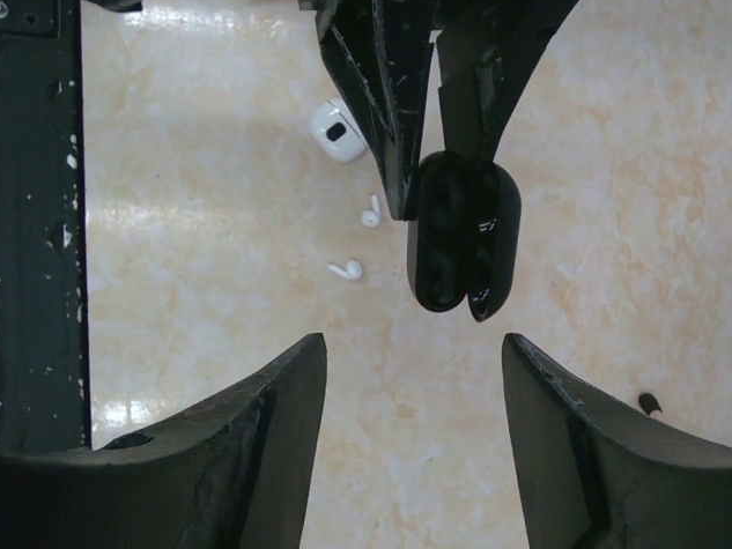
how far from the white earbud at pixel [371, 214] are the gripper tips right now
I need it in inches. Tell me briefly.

The distance separating the white earbud at pixel [371, 214] from the fingertips is 13.1 inches.

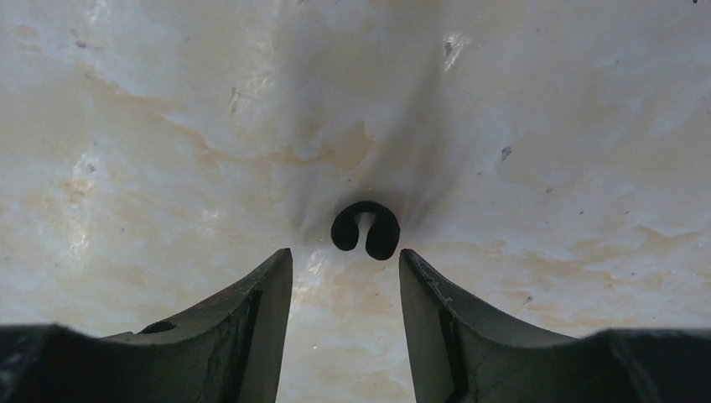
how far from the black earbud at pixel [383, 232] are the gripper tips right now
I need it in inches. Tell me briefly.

The distance separating the black earbud at pixel [383, 232] from the fingertips is 0.7 inches.

